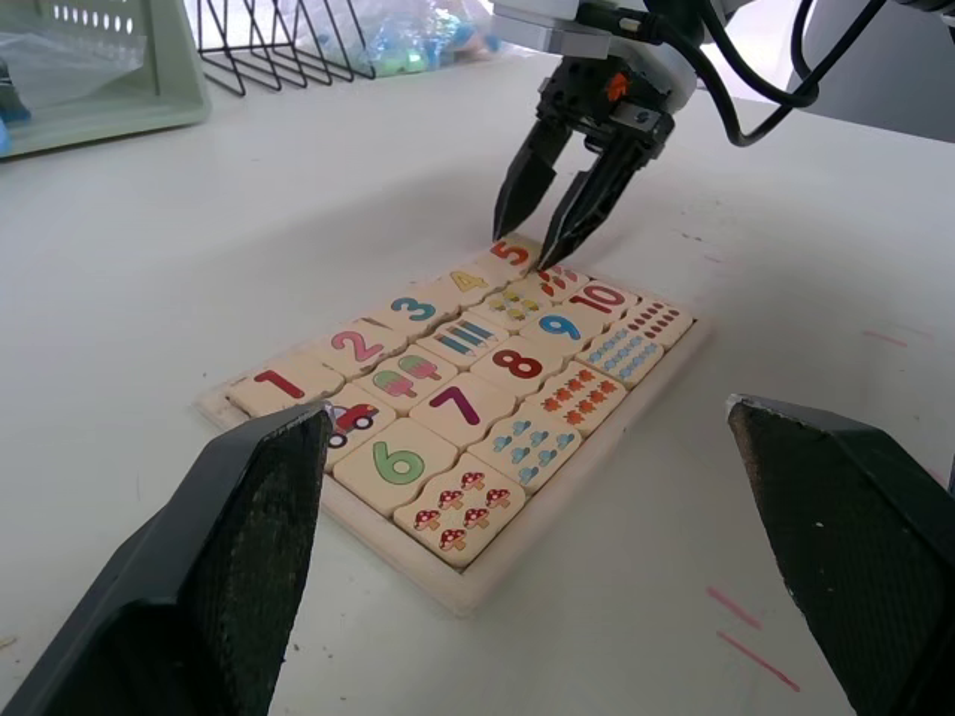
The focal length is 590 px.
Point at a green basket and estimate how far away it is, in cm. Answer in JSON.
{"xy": [164, 96], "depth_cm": 48.1}
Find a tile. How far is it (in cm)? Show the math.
Location: (466, 506)
Opposite edges: (431, 481), (492, 538)
Size in pixels = √((492 − 431)² + (538 − 481)²) = 83 px
Actual size ≈ 2.7 cm
Distance = focal length × actual size ÷ size in pixels = 590 × 2.7 ÷ 83 = 19.2 cm
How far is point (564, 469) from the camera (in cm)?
20.2
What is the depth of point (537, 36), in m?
0.234
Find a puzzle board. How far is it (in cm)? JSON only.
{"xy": [482, 396], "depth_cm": 22.4}
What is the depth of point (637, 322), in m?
0.276
